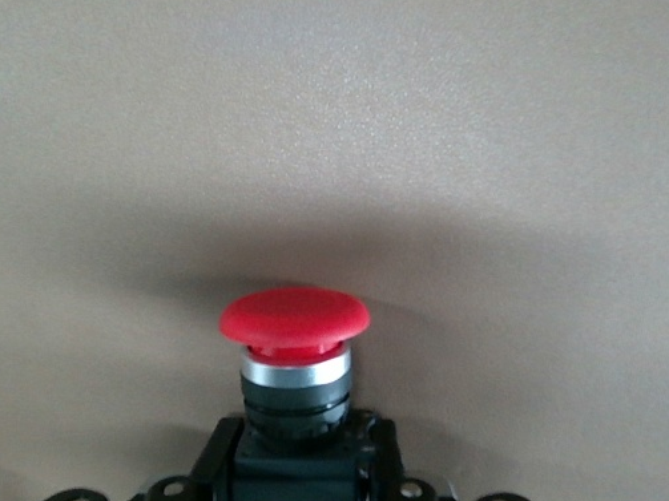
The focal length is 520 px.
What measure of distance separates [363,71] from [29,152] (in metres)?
0.10

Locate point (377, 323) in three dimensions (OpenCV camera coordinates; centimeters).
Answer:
(1.3, 2.2, 15.3)

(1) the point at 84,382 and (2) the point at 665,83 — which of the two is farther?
(1) the point at 84,382

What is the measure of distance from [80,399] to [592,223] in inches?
6.48

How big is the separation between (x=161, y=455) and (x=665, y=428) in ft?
0.51

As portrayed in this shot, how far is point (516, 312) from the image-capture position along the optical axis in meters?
0.15

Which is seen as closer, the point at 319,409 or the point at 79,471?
the point at 319,409

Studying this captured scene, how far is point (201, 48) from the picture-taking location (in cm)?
14.7

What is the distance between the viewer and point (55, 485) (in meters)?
0.17

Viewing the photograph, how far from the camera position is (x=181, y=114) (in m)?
0.15

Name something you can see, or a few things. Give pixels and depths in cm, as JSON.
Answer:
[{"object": "red button", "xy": [294, 320], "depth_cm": 13.3}]

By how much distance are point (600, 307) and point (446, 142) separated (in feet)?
0.22

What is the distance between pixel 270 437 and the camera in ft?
0.44

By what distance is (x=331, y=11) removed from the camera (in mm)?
144

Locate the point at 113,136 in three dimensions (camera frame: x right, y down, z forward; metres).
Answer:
(-0.065, -0.033, 0.152)

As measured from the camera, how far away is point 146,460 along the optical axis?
163mm

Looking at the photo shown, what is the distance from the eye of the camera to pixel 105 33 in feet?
0.49
